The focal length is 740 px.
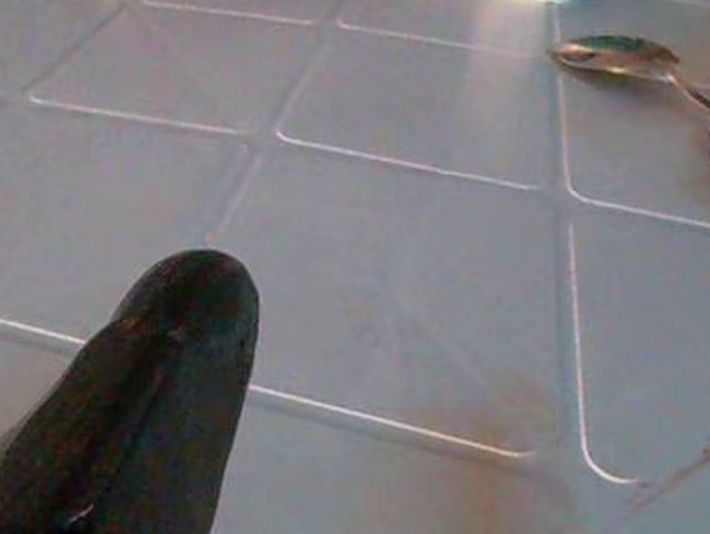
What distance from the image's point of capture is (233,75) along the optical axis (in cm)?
31.0

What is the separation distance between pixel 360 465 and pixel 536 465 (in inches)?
1.51

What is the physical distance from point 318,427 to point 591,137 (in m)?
0.160

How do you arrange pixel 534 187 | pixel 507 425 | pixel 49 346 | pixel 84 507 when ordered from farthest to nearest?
pixel 534 187, pixel 49 346, pixel 507 425, pixel 84 507

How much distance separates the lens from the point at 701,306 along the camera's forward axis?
0.194 m

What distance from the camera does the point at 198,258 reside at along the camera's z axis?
0.309ft

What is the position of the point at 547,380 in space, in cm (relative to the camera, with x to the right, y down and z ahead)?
(4.7, 2.8, 17.6)

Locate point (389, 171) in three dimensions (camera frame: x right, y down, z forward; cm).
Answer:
(1.2, -3.3, 25.0)

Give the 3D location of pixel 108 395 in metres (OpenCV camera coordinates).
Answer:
(-0.022, 0.012, 0.070)

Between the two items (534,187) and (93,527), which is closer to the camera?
(93,527)

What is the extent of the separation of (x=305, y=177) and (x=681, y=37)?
210 millimetres

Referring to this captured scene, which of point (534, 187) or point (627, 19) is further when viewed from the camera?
point (627, 19)

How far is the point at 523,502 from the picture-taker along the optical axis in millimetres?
151

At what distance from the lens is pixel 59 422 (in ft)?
0.224

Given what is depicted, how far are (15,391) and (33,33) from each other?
22.6 cm

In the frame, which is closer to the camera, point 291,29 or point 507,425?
point 507,425

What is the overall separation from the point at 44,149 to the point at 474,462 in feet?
0.629

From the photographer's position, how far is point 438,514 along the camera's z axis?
5.91 inches

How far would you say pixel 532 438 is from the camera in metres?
0.163

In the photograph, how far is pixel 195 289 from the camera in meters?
0.088

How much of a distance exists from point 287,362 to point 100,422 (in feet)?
0.385

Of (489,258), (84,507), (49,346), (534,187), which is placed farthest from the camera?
(534,187)

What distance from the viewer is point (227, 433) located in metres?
0.092
